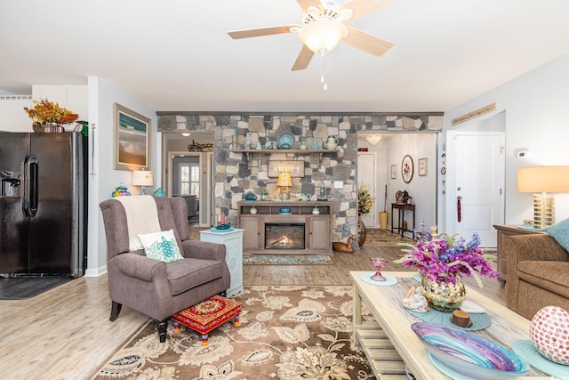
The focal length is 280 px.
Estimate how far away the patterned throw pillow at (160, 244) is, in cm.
240.0
